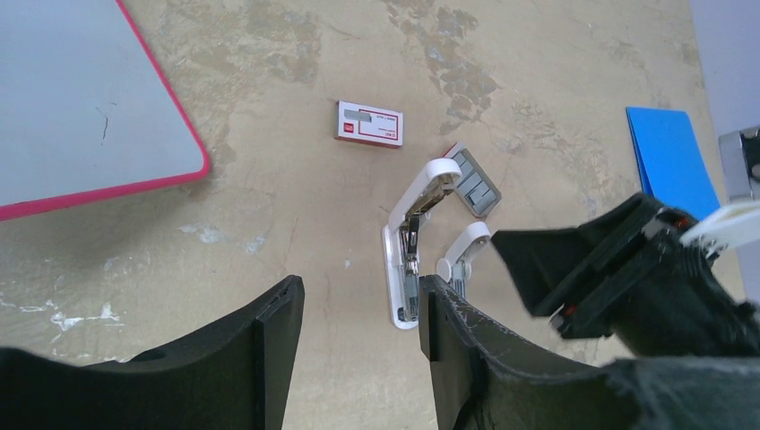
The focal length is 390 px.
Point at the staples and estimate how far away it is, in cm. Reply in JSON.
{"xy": [474, 184], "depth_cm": 43.7}
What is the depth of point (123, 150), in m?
0.243
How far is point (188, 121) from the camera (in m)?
0.321
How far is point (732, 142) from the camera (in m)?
0.195
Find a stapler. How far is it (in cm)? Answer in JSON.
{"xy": [405, 270], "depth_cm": 36.4}
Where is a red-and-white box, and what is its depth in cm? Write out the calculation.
Location: (369, 124)
Edge pixels: (337, 118), (402, 129)
Size in the image = √((402 - 337)² + (129 - 118)²) = 66 px
Physical size ≈ 6.8 cm
Depth = focal length × physical size / size in the image = 390 × 6.8 / 66 = 40.2 cm
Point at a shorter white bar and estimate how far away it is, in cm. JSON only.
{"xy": [462, 252], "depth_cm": 37.0}
